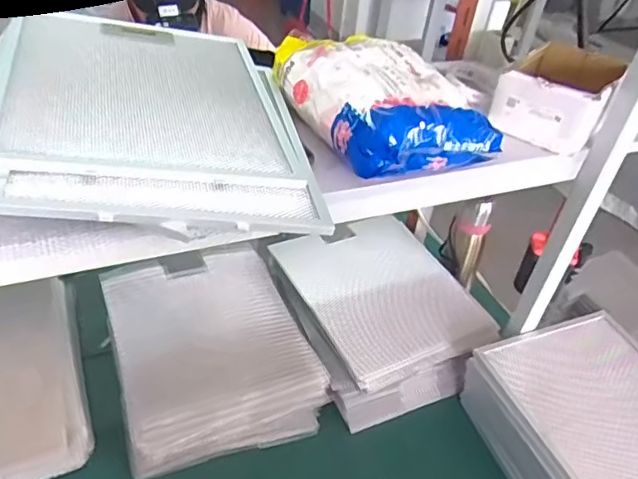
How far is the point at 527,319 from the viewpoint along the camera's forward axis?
0.898m

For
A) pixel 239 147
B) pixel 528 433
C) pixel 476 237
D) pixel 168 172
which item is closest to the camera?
pixel 168 172

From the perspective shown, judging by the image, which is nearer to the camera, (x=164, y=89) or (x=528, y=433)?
(x=164, y=89)

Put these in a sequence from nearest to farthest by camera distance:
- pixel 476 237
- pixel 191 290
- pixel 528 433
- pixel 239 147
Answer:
pixel 239 147, pixel 528 433, pixel 191 290, pixel 476 237

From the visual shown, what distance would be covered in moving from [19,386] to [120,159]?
474 millimetres

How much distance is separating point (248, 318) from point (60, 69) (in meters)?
0.469

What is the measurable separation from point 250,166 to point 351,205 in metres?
0.485

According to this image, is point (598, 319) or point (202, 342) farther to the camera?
point (598, 319)

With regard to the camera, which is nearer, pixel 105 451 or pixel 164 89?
pixel 164 89

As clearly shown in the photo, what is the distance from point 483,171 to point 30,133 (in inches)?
25.43

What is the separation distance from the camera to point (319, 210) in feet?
1.701

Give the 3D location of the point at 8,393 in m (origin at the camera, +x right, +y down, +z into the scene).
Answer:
(-0.433, 0.214, 0.780)

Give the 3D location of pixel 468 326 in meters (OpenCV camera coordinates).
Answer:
(0.254, 0.149, 0.950)

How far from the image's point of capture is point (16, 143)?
1.522ft

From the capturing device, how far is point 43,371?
0.807 m

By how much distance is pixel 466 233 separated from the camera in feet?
3.351

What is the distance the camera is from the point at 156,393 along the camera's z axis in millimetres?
766

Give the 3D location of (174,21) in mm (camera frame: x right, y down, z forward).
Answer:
(-297, -447, 1149)

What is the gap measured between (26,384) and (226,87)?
20.06 inches

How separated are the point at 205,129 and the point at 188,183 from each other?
0.087 metres

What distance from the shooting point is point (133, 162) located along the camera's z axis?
493mm

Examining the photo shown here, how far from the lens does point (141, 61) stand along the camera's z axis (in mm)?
633

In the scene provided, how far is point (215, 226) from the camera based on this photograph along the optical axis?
47.2 cm
